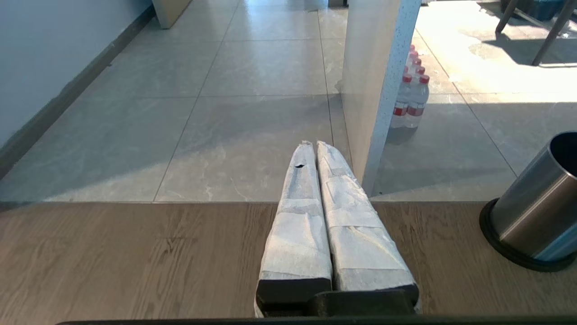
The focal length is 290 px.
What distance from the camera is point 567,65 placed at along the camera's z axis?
1494 mm

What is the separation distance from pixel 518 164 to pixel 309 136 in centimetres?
75.7

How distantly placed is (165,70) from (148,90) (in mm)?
203

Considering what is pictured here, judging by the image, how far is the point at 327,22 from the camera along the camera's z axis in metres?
2.006

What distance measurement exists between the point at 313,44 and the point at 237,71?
52.5cm

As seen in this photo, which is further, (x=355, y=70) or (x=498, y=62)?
(x=498, y=62)

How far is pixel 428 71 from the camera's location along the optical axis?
4.905 ft

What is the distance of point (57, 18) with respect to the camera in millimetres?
1326

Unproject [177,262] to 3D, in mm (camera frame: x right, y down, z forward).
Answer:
(-303, 261, 815)

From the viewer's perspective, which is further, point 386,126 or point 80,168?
point 80,168

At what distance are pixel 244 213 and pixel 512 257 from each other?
29.97 inches

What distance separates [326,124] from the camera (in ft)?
4.017

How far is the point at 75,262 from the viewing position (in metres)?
0.826

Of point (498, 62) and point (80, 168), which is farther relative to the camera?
point (498, 62)

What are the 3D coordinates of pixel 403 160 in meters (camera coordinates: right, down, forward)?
(0.427, -0.029, 1.063)

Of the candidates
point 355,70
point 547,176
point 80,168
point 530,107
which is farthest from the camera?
point 530,107

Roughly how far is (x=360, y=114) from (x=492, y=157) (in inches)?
22.10

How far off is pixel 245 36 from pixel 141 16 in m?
0.757

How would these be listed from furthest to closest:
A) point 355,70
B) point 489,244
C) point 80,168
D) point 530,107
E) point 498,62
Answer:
point 498,62 → point 530,107 → point 80,168 → point 355,70 → point 489,244

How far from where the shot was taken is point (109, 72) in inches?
63.08

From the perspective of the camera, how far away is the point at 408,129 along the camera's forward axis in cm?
118.3

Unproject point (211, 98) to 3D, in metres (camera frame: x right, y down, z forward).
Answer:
(-0.357, -0.329, 1.395)

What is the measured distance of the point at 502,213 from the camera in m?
0.782
